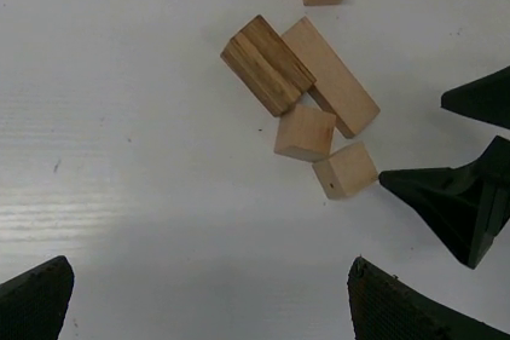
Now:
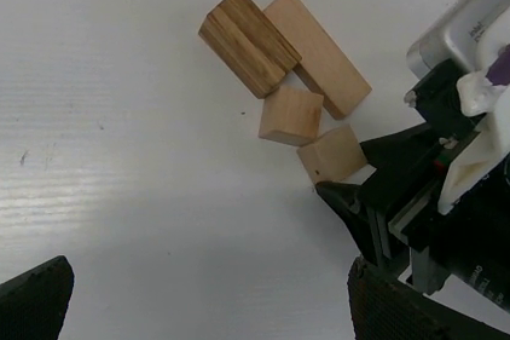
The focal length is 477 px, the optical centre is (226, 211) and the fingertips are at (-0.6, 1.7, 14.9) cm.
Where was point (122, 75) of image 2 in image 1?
[149, 93]
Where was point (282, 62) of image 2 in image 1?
[298, 83]
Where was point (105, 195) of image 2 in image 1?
[131, 203]
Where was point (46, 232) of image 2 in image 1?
[74, 236]
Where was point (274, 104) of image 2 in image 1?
[290, 122]
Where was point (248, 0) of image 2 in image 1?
[267, 26]
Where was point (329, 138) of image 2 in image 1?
[342, 154]
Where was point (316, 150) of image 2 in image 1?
[331, 165]
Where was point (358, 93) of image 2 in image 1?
[367, 114]
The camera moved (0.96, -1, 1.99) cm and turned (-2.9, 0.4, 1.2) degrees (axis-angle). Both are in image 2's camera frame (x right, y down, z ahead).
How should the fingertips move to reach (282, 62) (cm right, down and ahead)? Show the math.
Match in image 1: (298, 83)
Lens distortion: small
Corrected for the turn = (298, 83) rotated by (2.9, -0.4, -1.2) degrees = (293, 55)
Shift in x = 293 − 282 = 11 px
Pixels from centre = 293 − 226 = 67 px
Depth = (focal length × move right − pixels from centre × move ahead) ÷ shift = (477 × 0.96 − 67 × 1.99) ÷ 11 = (457.92 − 133.33) ÷ 11 = 324.59 ÷ 11 = 29.5 cm
Right of the camera = (x − centre x) × depth ÷ focal length = (282 − 226) × 29.5 ÷ 477 = 3.5 cm
Down from the camera = (y − centre y) × depth ÷ focal length = (62 − 211) × 29.5 ÷ 477 = -9.2 cm
Offset = (right, down, depth) − fingertips = (3.5, -9.2, 29.5) − (-0.6, 1.7, 14.9) = (4.1, -10.9, 14.6) cm
Would the fingertips close on that exact spot? no
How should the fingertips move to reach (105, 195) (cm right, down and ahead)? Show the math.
Match in image 1: (131, 203)
Lens distortion: small
Corrected for the turn = (131, 203) rotated by (2.9, -0.4, -1.2) degrees = (127, 181)
Shift in x = 127 − 105 = 22 px
Pixels from centre = 127 − 226 = -99 px
Depth = (focal length × move right − pixels from centre × move ahead) ÷ shift = (477 × 0.96 − (-99) × 1.99) ÷ 22 = (457.92 − (-197.01)) ÷ 22 = 654.93 ÷ 22 = 29.8 cm
Right of the camera = (x − centre x) × depth ÷ focal length = (105 − 226) × 29.8 ÷ 477 = -7.6 cm
Down from the camera = (y − centre y) × depth ÷ focal length = (195 − 211) × 29.8 ÷ 477 = -1.0 cm
Offset = (right, down, depth) − fingertips = (-7.6, -1.0, 29.8) − (-0.6, 1.7, 14.9) = (-7.0, -2.7, 14.9) cm
Would the fingertips close on that exact spot? no
